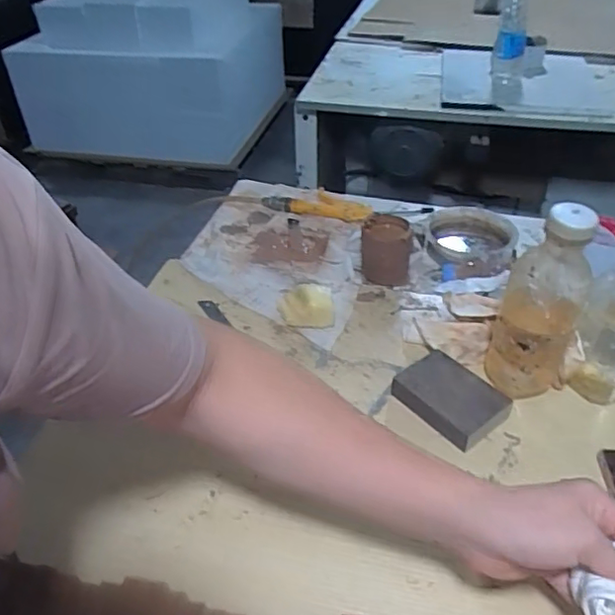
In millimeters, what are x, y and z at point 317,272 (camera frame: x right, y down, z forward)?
(14, -48, 801)

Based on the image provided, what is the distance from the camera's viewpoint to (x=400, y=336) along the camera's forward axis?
0.68 meters

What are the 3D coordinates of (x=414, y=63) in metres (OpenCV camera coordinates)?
(0.285, -0.648, 1.552)

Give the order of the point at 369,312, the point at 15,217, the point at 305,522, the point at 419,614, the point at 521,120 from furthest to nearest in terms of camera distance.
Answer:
the point at 521,120
the point at 369,312
the point at 305,522
the point at 419,614
the point at 15,217

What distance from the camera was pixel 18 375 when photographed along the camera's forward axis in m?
0.26

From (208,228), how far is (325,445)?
0.61 m

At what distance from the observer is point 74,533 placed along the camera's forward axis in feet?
1.64

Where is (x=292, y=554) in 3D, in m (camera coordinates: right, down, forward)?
(-0.013, 0.206, 0.488)

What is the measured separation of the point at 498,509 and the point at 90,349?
0.876 ft

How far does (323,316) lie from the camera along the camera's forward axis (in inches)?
27.45

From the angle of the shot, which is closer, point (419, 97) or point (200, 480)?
point (200, 480)

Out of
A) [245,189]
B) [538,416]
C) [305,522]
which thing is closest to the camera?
[305,522]

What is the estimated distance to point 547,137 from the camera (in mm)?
1250

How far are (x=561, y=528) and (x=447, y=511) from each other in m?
0.07

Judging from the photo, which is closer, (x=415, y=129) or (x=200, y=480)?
(x=200, y=480)

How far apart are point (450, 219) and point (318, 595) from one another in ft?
1.96

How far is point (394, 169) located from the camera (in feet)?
4.87

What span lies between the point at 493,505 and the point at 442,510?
32mm

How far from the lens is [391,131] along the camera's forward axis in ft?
4.45

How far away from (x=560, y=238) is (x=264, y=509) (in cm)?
35.0

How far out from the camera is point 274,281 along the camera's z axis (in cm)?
78.0

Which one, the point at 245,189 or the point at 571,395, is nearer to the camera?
the point at 571,395

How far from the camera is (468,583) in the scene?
0.47 meters
